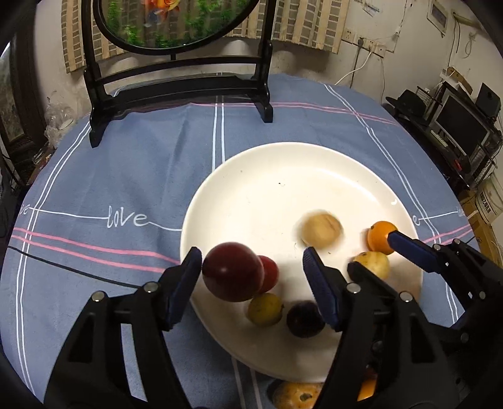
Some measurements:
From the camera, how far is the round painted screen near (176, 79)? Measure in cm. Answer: 30.3 centimeters
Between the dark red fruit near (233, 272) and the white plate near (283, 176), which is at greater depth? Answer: the white plate
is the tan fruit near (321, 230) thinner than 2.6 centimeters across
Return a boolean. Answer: false
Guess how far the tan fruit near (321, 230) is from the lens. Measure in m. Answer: 0.163 meters
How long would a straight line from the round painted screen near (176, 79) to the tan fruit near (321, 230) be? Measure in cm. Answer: 36.2 centimeters
